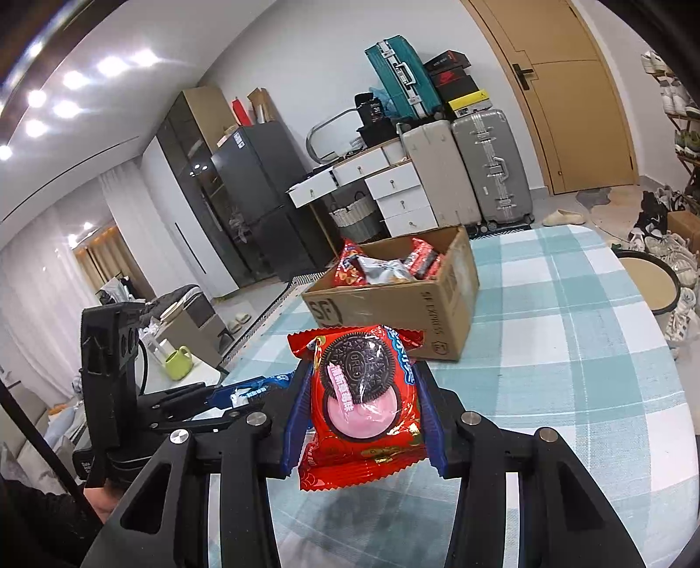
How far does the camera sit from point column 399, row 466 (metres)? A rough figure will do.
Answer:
approx. 0.10 m
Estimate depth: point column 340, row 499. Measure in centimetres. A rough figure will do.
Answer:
approx. 20 cm
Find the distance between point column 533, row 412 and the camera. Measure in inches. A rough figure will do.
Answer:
approx. 8 in
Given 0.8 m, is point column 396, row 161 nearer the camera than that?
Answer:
no
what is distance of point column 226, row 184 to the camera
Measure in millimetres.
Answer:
approx. 2115 mm
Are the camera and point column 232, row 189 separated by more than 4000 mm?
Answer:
no
